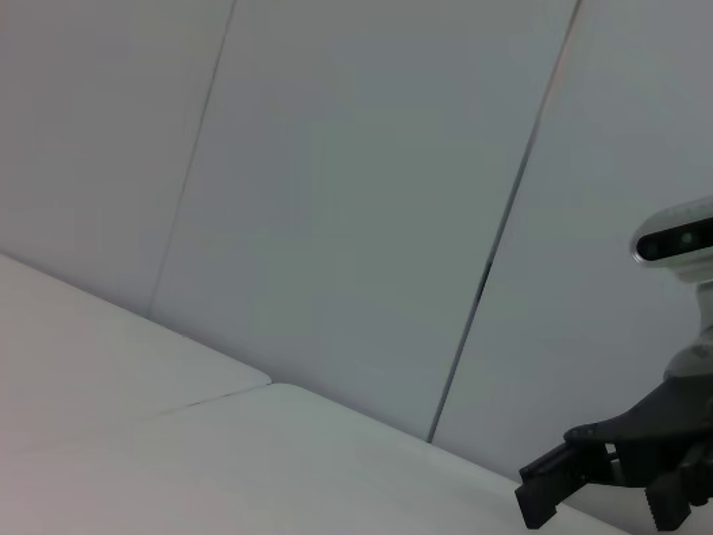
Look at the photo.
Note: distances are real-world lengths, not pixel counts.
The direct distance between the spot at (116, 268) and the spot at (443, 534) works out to 56.5 cm.
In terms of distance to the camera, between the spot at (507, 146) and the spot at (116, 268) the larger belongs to the spot at (116, 268).
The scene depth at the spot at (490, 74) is 86.1 cm.
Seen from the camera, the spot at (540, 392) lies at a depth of 84.8 cm.
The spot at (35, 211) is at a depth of 107.1 cm.
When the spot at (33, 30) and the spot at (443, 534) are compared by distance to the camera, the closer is the spot at (443, 534).
